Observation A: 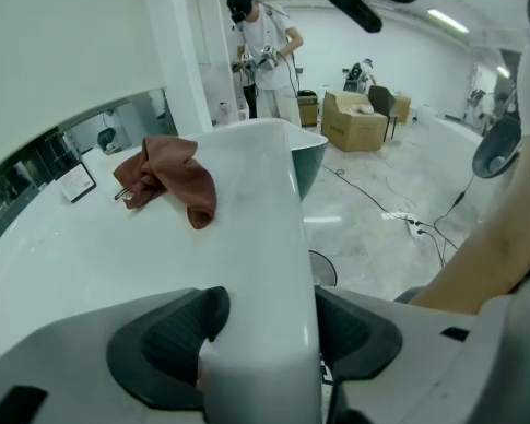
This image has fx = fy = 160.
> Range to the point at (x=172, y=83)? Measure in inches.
31.2
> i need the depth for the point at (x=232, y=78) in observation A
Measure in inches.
61.3
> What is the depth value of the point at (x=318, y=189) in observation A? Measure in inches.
54.9
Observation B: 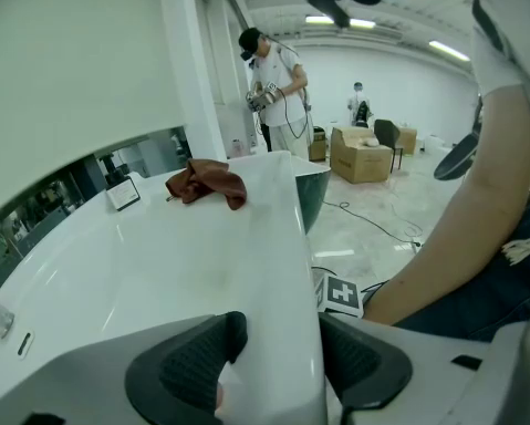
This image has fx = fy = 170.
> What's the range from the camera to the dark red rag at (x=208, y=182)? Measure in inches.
11.1
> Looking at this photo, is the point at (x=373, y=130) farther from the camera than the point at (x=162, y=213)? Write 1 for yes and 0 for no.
1
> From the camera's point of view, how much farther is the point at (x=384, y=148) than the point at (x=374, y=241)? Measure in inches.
27.3
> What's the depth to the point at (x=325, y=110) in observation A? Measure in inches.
82.4
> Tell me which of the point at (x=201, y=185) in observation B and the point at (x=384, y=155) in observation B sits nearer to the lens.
point at (x=201, y=185) in observation B
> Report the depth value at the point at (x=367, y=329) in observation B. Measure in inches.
2.2
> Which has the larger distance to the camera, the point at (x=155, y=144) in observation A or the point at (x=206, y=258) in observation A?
point at (x=155, y=144) in observation A
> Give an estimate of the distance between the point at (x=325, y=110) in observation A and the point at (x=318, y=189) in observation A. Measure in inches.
58.9
